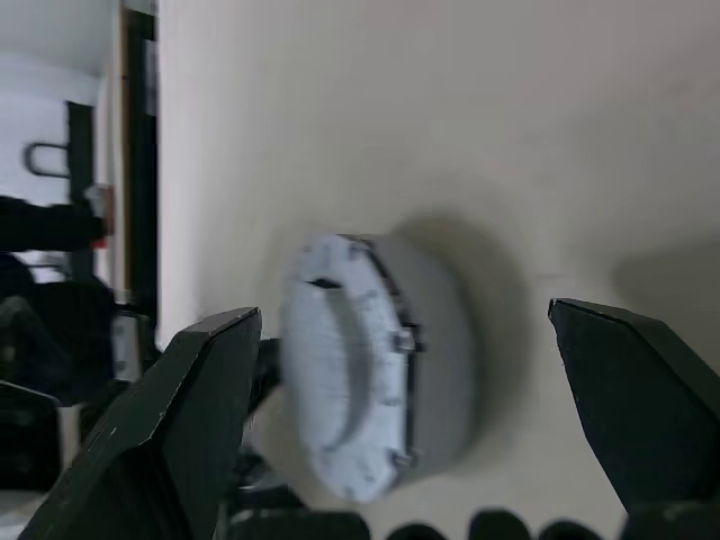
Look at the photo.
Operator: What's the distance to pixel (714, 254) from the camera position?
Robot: 9.7 cm
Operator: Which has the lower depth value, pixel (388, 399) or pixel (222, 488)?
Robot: Pixel (222, 488)
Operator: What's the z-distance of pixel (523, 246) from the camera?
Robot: 12.8 cm
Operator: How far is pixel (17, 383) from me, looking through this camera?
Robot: 18.1 cm
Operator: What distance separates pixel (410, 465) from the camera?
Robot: 12.7 cm
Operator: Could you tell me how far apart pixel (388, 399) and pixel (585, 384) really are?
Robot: 5.6 cm
